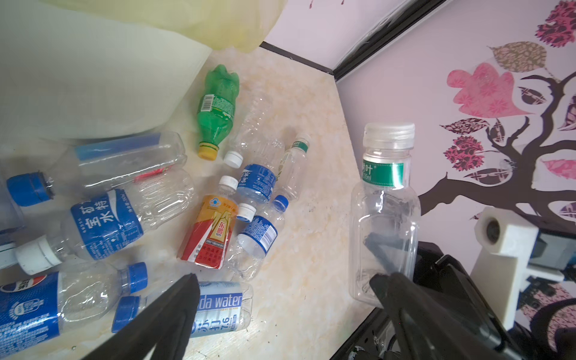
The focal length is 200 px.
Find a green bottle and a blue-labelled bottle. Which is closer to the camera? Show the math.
Green bottle: at (217, 108), depth ≈ 33.1 cm
Blue-labelled bottle: at (57, 294), depth ≈ 18.7 cm
Comparison: 18.7 < 33.1
Closer: blue-labelled bottle
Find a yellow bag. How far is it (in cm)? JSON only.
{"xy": [225, 24], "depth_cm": 13.3}
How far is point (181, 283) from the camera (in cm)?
8.4
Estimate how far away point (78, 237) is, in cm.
20.1
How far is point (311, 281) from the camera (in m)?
0.447
